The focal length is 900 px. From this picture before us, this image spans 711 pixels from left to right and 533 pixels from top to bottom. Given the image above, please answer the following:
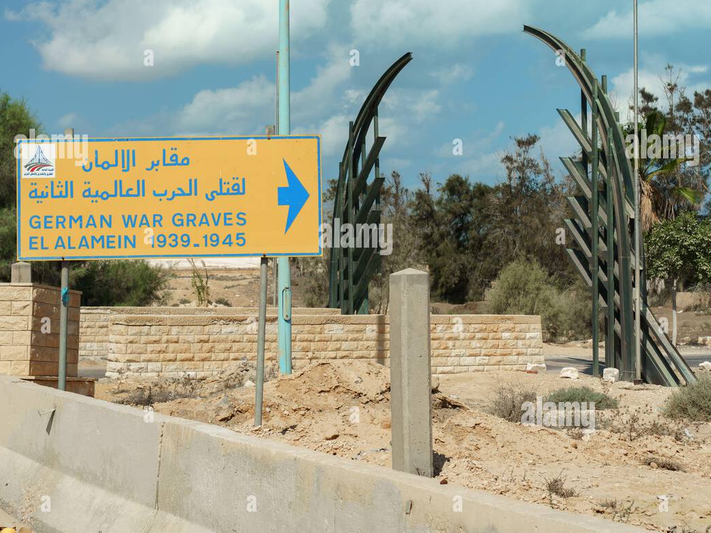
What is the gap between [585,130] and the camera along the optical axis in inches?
791

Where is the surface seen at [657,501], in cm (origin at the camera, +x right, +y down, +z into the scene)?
(233, 181, 691)

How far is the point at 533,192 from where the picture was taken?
5423 centimetres

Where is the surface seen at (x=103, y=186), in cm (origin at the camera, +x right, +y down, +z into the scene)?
(-296, -94, 1057)

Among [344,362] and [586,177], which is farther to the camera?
[586,177]

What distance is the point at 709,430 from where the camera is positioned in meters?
11.6

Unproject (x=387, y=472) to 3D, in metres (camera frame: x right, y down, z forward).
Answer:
(0.17, 1.08, 4.68)

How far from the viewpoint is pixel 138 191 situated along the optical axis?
34.3 feet

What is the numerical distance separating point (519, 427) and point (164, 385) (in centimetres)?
830

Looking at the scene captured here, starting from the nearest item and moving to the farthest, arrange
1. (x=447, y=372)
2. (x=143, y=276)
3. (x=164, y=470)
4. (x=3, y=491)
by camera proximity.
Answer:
(x=164, y=470) → (x=3, y=491) → (x=447, y=372) → (x=143, y=276)

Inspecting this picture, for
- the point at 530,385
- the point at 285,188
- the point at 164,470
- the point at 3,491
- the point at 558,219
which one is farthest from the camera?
the point at 558,219

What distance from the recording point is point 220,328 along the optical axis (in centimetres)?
1929

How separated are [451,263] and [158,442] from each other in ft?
153

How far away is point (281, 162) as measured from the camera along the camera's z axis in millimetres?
9855

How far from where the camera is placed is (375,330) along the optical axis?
2011cm

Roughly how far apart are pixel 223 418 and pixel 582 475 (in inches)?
198

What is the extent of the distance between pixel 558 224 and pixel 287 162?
40.6m

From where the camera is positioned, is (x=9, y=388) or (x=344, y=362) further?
(x=344, y=362)

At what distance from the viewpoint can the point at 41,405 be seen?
8.26 metres

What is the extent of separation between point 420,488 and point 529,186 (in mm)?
51744

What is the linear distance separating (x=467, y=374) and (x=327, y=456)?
15.9 meters

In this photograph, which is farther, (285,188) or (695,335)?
(695,335)

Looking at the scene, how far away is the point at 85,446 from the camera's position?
7.40 meters
